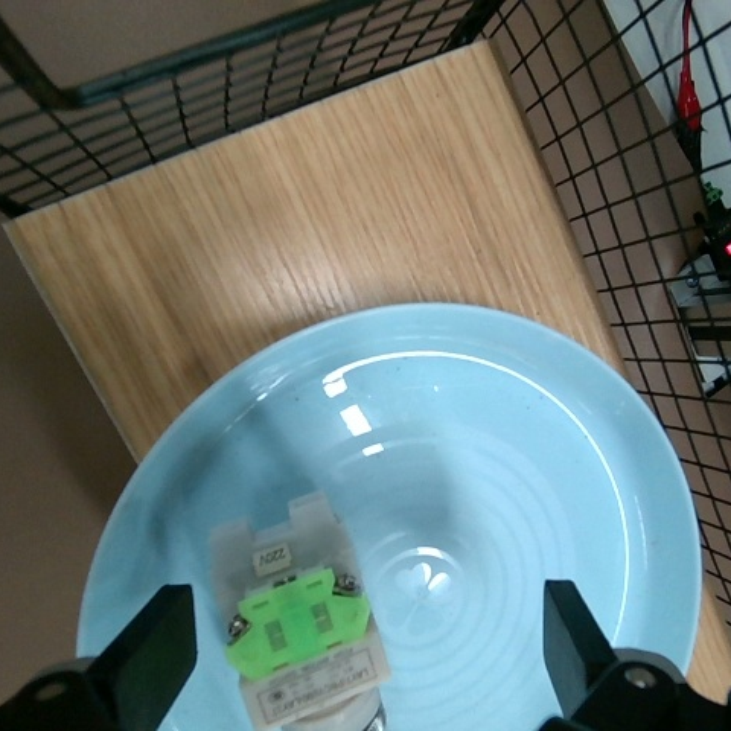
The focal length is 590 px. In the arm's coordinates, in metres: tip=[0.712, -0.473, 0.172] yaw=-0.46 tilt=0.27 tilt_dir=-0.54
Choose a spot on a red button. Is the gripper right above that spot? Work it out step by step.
Red button: at (302, 625)
Where the gripper would land: (372, 595)
Gap right in the image ≈ -0.020 m
Gap up in the image ≈ -0.002 m
Image right, in the arm's axes = (cos(yaw), sin(yaw)) = (cos(-0.46), sin(-0.46)) = (0.896, -0.444)
Image up, in the arm's axes = (-sin(yaw), cos(yaw)) = (0.444, 0.896)
Move = gap right * image right + gap up * image up = -0.020 * (0.896, -0.444) + (-0.002) * (0.444, 0.896) = (-0.019, 0.007) m
New position = tip + move = (0.712, -0.473) + (-0.019, 0.007) = (0.693, -0.466) m
Length of the move = sqrt((-0.019)^2 + 0.007^2) = 0.02025 m
Lined up (within 0.02 m)? 0.02025 >= 0.02, so no
